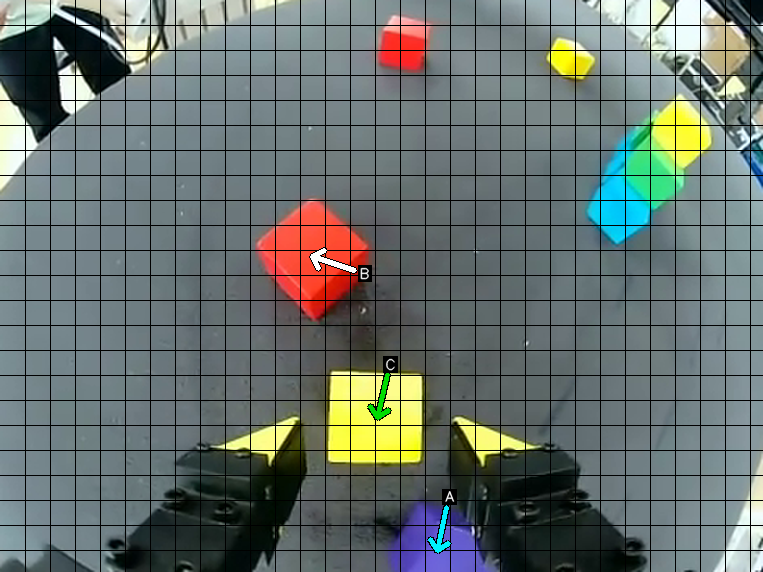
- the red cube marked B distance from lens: 11.8cm
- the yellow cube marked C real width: 3.0cm
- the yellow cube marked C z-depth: 10.5cm
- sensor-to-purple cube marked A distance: 9.2cm
